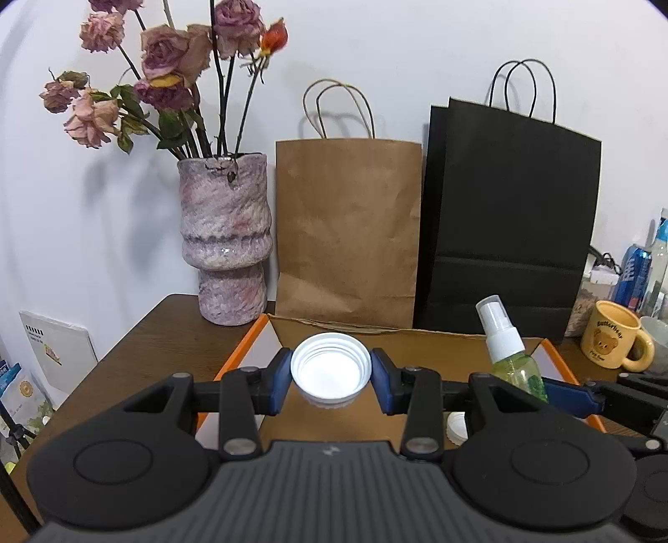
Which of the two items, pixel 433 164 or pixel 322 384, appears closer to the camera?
pixel 322 384

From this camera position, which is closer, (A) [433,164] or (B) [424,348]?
(B) [424,348]

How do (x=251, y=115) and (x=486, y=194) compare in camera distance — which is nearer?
(x=486, y=194)

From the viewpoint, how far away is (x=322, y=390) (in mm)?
130

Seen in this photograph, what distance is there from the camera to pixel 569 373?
0.763ft

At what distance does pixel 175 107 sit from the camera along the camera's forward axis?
26.6 cm

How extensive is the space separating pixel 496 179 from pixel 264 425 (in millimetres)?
380

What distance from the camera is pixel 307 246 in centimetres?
44.1

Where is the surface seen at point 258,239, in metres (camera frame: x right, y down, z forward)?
(-0.099, -0.053, 0.409)

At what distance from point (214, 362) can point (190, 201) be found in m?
0.205

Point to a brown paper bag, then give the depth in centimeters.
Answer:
[347, 234], 41.8 centimeters

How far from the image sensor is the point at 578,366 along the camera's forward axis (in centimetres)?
34.5

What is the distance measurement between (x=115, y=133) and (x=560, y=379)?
0.565 m

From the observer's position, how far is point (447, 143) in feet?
1.068

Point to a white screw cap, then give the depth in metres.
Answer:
(331, 370), 0.138 metres

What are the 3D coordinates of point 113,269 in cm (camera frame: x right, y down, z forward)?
(-47.0, -2.1, 55.0)

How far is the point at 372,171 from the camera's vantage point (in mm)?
392

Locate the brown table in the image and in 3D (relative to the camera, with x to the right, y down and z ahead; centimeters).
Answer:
(138, 347), at (-27.1, 9.5, 36.8)

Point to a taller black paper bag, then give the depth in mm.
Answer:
(509, 226), 350 mm

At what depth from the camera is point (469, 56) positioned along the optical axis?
35.6 cm

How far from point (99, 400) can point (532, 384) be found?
41.0cm
